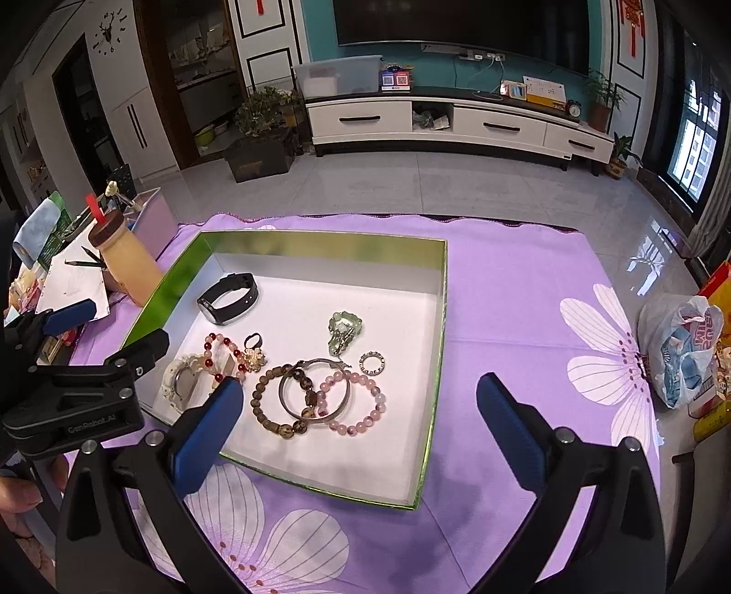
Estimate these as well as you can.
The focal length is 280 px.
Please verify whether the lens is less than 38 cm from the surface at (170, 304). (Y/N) Y.
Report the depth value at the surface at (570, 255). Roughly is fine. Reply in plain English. The camera sees the surface at (570, 255) at a depth of 31 cm.
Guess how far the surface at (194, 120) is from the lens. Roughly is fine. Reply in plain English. The surface at (194, 120) is at a depth of 213 cm.
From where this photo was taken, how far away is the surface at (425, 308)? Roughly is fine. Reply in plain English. The camera sees the surface at (425, 308) at a depth of 28 cm.
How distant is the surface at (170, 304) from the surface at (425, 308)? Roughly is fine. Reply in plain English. As the crow flies, the surface at (425, 308) to the surface at (170, 304) is 28 cm.
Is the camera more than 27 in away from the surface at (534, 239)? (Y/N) N.
